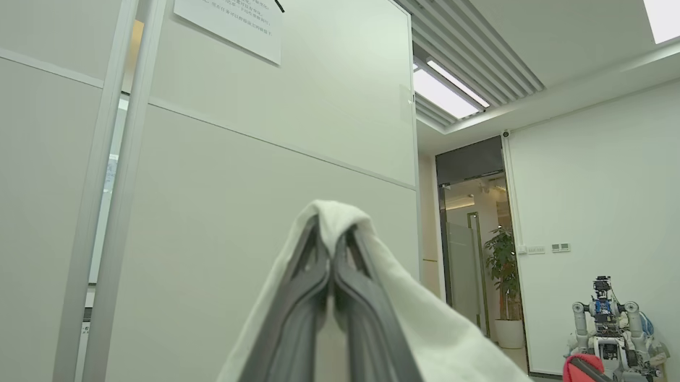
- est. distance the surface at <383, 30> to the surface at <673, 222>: 118 in
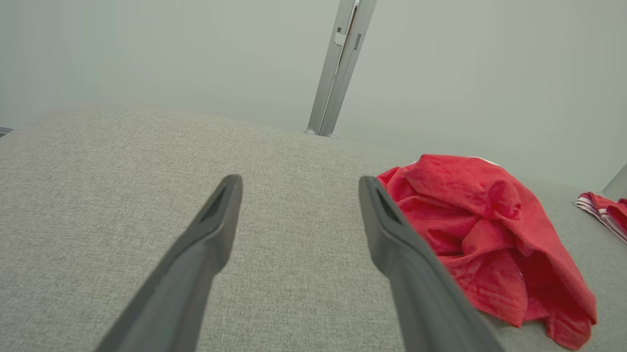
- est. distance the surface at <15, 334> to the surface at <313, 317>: 7 in
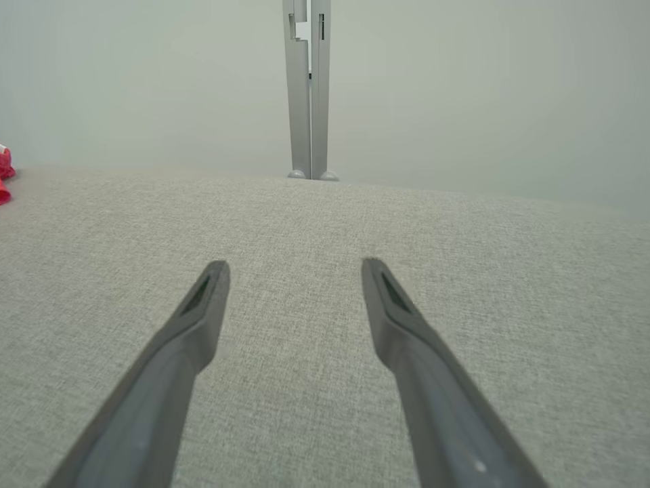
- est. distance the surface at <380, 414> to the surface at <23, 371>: 7 in
